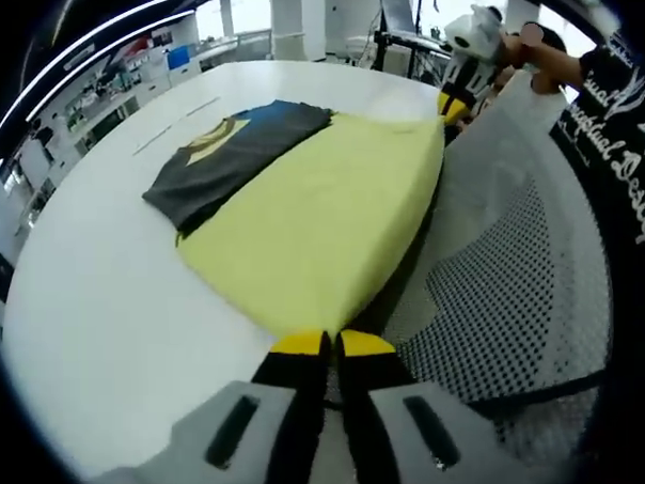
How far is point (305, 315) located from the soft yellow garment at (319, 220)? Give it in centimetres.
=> 9.0
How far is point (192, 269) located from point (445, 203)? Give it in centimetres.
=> 27.3
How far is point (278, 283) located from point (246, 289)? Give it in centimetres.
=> 3.3
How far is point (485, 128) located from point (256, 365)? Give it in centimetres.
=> 31.8
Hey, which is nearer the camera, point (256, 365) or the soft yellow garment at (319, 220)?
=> point (256, 365)
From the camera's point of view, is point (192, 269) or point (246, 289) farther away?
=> point (192, 269)
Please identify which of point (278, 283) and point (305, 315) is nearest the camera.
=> point (305, 315)
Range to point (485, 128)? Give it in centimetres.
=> 17.0
